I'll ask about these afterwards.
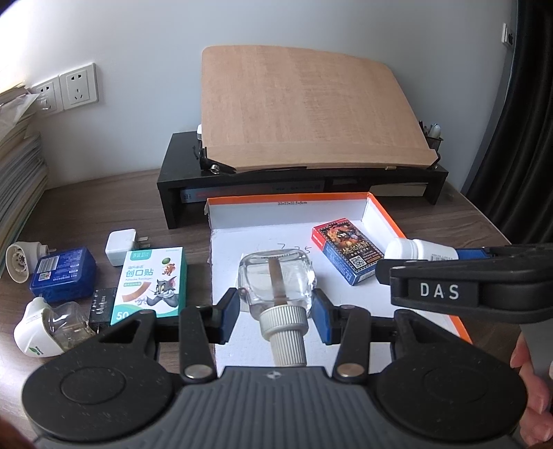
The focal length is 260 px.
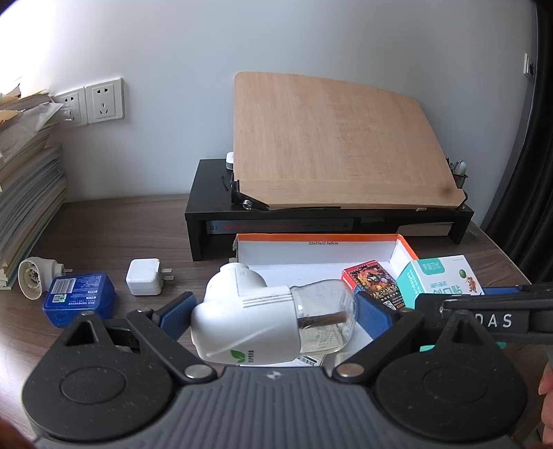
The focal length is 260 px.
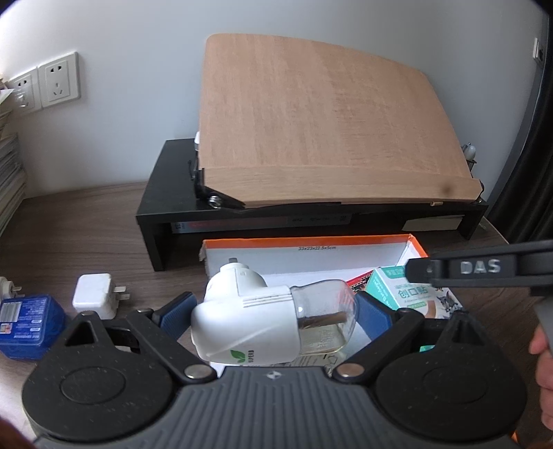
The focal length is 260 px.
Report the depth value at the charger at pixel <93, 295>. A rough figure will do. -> ~19 cm
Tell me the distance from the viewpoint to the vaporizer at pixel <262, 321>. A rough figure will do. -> ~12 cm
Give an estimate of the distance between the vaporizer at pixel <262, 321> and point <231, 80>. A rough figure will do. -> ~27 cm
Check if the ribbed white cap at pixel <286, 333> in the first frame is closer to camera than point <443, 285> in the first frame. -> no
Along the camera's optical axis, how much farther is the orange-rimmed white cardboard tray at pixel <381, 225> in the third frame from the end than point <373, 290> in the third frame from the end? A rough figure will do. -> ~5 cm
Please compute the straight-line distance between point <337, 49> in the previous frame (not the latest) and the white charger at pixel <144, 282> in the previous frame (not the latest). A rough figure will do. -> ~49 cm
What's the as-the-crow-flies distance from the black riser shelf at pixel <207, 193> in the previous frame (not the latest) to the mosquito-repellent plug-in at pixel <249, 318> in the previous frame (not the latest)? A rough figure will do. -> ~25 cm
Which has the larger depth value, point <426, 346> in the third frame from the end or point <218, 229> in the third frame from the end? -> point <218, 229> in the third frame from the end
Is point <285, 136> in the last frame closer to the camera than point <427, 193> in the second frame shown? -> yes
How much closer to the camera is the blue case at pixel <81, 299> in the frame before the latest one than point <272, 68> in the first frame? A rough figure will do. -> 15 cm
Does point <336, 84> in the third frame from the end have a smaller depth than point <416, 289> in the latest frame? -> no
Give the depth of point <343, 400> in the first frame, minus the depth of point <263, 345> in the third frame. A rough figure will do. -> -7 cm
